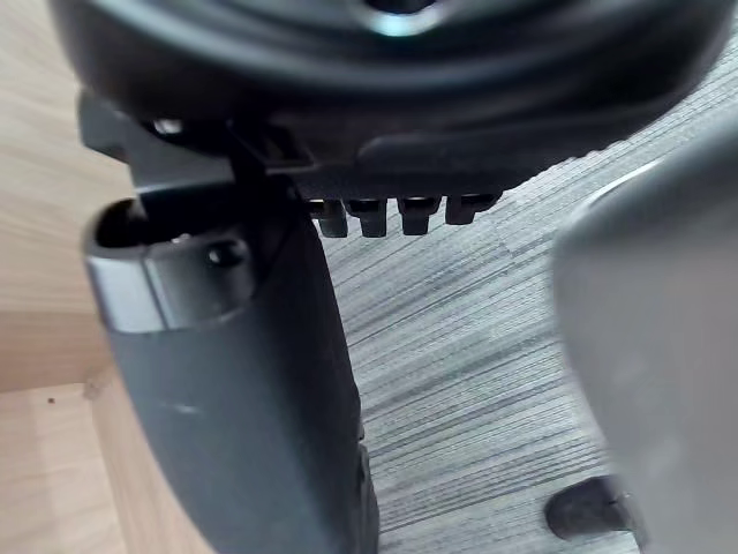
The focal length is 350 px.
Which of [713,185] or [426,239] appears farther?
[426,239]

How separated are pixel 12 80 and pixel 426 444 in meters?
0.65

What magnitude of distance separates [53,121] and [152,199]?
372 mm

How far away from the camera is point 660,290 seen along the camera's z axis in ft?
0.60

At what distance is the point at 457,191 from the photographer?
78mm

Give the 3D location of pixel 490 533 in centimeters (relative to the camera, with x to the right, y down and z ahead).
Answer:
(17.7, 39.1, 53.7)

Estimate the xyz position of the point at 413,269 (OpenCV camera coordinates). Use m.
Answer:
(0.066, -0.020, 0.611)

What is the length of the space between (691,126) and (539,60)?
0.63 metres

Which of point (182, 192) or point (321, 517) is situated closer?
point (182, 192)

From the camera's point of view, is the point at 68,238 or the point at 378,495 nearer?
the point at 68,238

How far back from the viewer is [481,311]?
56.7 cm

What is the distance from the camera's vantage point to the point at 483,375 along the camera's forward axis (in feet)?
1.83

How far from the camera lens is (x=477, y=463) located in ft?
1.81

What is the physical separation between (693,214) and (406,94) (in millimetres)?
201

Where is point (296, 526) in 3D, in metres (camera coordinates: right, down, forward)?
(-0.016, 0.049, 0.069)

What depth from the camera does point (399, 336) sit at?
2.006 ft

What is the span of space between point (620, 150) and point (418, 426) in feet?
1.72

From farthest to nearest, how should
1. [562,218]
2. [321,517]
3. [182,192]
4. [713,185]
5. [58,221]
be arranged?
[562,218] → [58,221] → [713,185] → [321,517] → [182,192]

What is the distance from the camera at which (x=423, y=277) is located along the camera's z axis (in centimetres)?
60.4

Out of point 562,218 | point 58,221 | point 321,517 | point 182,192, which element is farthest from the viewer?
point 562,218

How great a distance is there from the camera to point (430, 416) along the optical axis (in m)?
0.58

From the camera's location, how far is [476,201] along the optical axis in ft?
0.31

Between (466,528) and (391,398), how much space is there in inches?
8.88
